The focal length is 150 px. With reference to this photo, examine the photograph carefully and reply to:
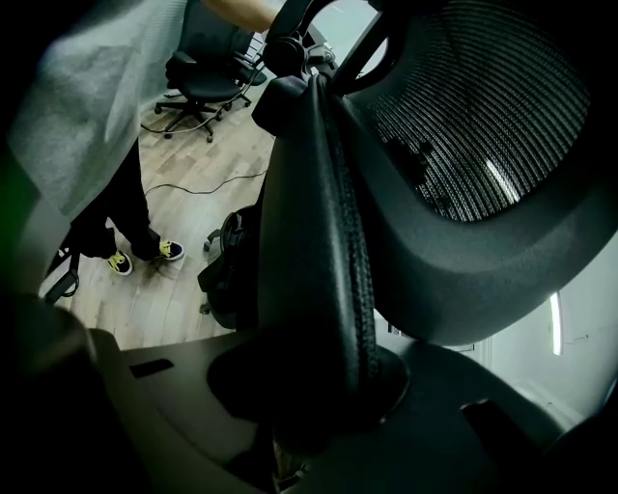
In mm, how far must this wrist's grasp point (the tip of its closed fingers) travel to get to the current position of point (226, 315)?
422

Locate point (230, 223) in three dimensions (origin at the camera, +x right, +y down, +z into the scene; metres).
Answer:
(-0.203, -0.060, 0.340)

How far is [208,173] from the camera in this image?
0.944m

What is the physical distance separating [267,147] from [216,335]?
189.9 centimetres

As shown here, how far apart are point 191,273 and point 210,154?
0.994 m

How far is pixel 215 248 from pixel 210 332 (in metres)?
0.648

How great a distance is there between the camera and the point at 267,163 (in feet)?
4.703

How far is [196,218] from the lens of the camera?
83.6cm

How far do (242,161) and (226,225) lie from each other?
1.243 meters

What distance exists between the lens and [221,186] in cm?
101.6

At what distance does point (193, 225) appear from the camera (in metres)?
0.815

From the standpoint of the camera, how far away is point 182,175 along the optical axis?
0.792 m

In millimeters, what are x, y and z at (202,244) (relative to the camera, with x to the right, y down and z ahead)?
(-715, -15, 834)

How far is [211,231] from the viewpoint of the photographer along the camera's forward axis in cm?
89.9

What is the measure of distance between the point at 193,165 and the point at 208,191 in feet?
0.863

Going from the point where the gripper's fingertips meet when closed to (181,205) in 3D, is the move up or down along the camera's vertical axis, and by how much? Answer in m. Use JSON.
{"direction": "up", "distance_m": 0.335}

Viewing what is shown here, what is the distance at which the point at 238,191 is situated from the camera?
1.115 meters

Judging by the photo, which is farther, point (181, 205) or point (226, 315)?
point (181, 205)

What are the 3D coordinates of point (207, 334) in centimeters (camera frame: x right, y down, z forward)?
(-62.9, 53.5, 69.8)

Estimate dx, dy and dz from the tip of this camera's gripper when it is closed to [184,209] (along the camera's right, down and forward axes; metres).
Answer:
(-0.837, -0.302, 0.679)

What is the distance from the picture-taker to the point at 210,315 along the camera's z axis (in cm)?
75.2

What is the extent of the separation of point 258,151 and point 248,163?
25.0 cm
